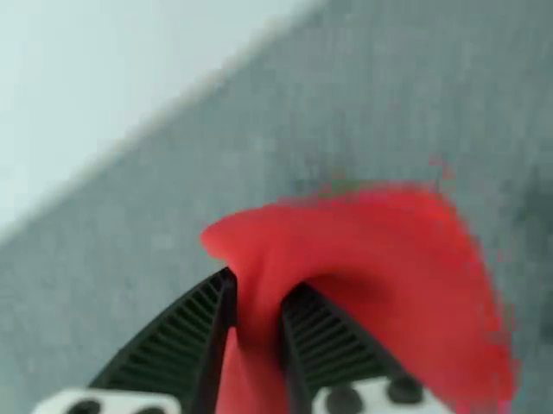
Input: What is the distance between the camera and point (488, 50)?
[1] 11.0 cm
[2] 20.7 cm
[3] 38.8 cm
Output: 3
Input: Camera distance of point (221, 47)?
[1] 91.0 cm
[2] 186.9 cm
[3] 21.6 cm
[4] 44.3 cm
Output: 4
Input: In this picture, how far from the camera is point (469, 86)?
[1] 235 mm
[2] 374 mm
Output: 2
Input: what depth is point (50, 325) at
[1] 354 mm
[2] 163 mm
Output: 1
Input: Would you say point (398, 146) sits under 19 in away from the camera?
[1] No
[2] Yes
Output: 2
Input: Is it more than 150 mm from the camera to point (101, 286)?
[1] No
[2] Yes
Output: 2
